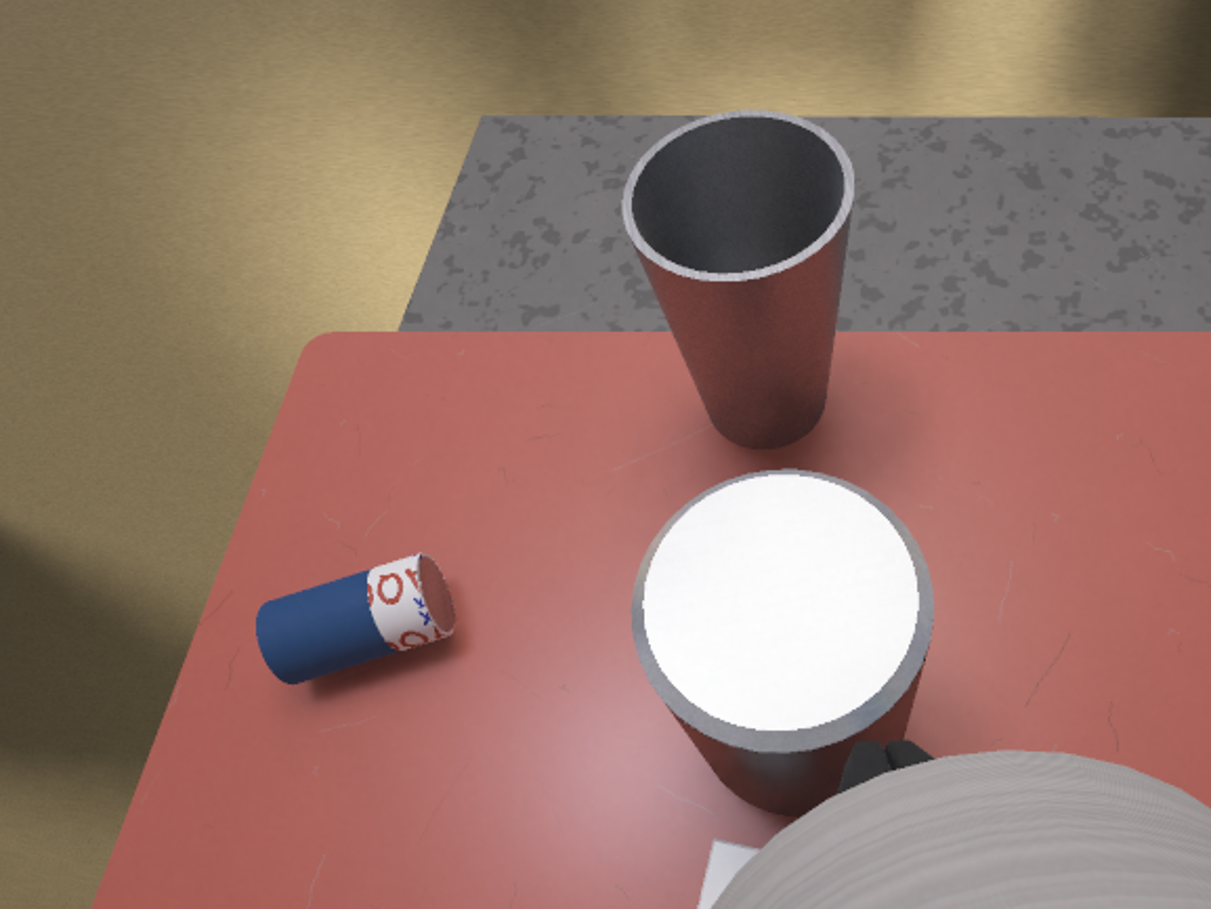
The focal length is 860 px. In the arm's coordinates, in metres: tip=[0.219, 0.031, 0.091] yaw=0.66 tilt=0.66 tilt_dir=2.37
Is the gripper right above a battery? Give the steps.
Battery: pixel (355, 620)
Going straight down, the gripper lands at: (865, 851)
Offset right in the image ≈ -0.174 m
Offset up in the image ≈ 0.083 m
Image right, in the arm's axes = (cos(yaw), sin(yaw)) = (cos(0.66), sin(0.66)) = (0.790, 0.613)
Image up, in the arm's axes = (-sin(yaw), cos(yaw)) = (-0.613, 0.790)
Move = offset right × image right + offset up × image up = -0.174 × (0.790, 0.613) + 0.083 × (-0.613, 0.790) = (-0.188, -0.041) m
Goal = tip + move = (0.219, 0.031) + (-0.188, -0.041) = (0.031, -0.010) m
Length of the move = √((-0.188)² + (-0.041)²) = 0.192 m
Lined up (within 0.02 m)? 0.192 ≥ 0.02, so no
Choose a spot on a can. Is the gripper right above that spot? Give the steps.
Can: pixel (783, 630)
Going straight down, the gripper lands at: (865, 851)
Offset right in the image ≈ -0.018 m
Offset up in the image ≈ 0.039 m
Image right, in the arm's axes = (cos(yaw), sin(yaw)) = (cos(0.66), sin(0.66)) = (0.790, 0.613)
Image up, in the arm's axes = (-sin(yaw), cos(yaw)) = (-0.613, 0.790)
Move = offset right × image right + offset up × image up = -0.018 × (0.790, 0.613) + 0.039 × (-0.613, 0.790) = (-0.038, 0.020) m
Goal = tip + move = (0.219, 0.031) + (-0.038, 0.020) = (0.181, 0.051) m
Length of the move = √((-0.038)² + 0.020²) = 0.043 m
Lined up (within 0.02 m)? 0.043 ≥ 0.02, so no
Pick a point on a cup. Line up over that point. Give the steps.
Cup: pixel (741, 223)
Going straight down, the gripper lands at: (865, 851)
Offset right in the image ≈ -0.026 m
Offset up in the image ≈ 0.213 m
Image right, in the arm's axes = (cos(yaw), sin(yaw)) = (cos(0.66), sin(0.66)) = (0.790, 0.613)
Image up, in the arm's axes = (-sin(yaw), cos(yaw)) = (-0.613, 0.790)
Move = offset right × image right + offset up × image up = -0.026 × (0.790, 0.613) + 0.213 × (-0.613, 0.790) = (-0.151, 0.152) m
Goal = tip + move = (0.219, 0.031) + (-0.151, 0.152) = (0.068, 0.183) m
Length of the move = √((-0.151)² + 0.152²) = 0.214 m
Lined up to begin with (within 0.02 m)? 0.214 ≥ 0.02, so no
